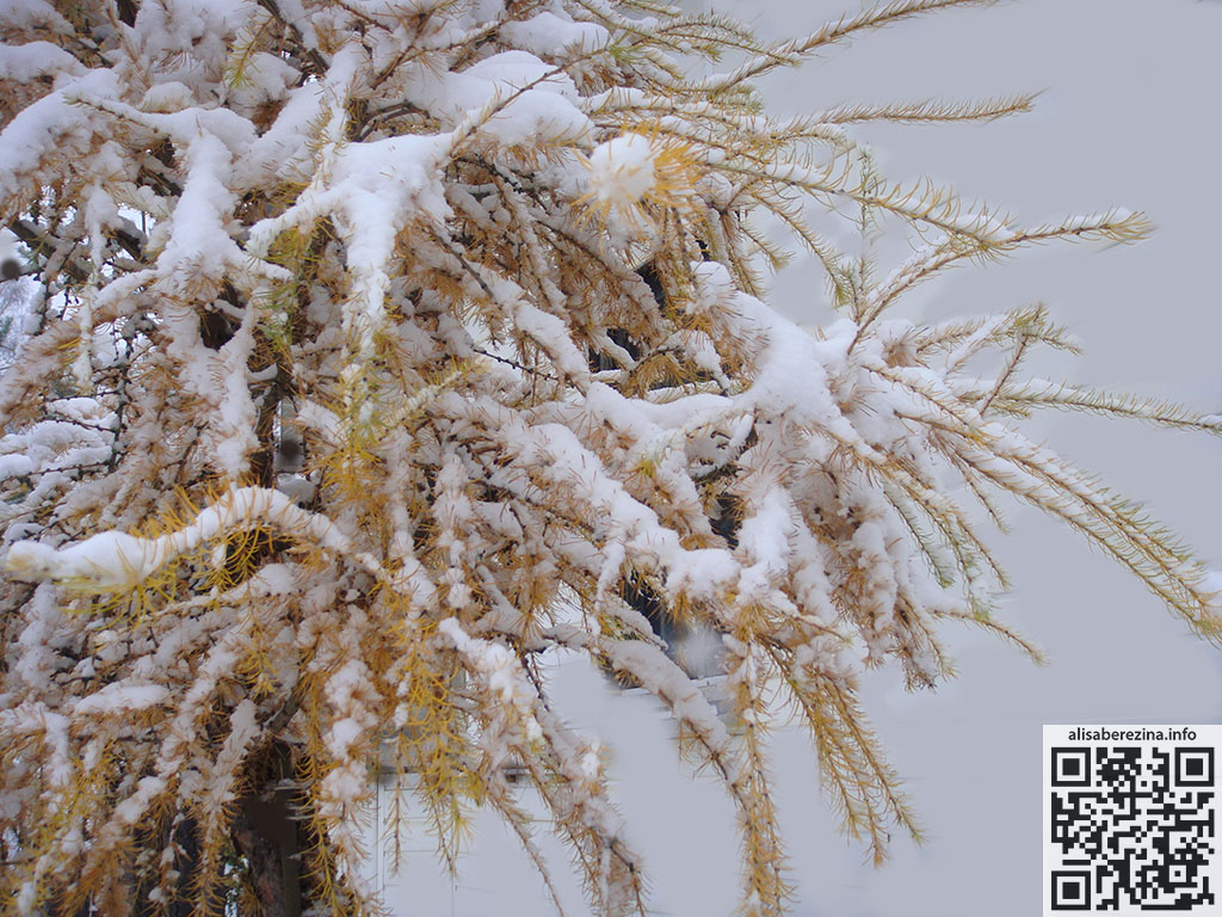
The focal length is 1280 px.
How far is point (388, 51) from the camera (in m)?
1.018
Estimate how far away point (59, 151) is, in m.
0.982
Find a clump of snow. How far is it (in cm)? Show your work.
Pixel: (622, 171)
Edges: (606, 205), (639, 134)
Apparent span = sqrt((639 - 606)**2 + (205 - 134)**2) = 78 px
Actual span ~ 4.8 cm
Distance = focal length * actual span / apparent span = 1280 * 4.8 / 78 = 78.8 cm
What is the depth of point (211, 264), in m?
0.911
